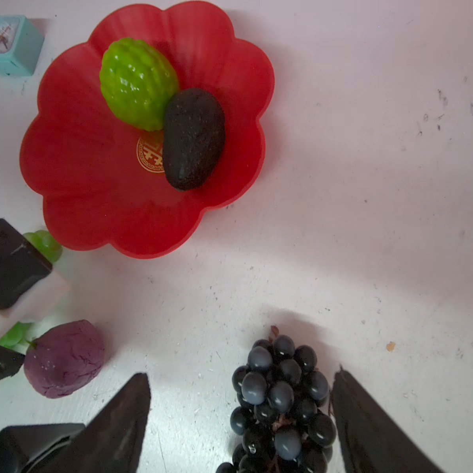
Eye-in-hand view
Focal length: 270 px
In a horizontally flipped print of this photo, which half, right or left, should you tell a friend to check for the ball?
right

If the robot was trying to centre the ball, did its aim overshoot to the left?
no

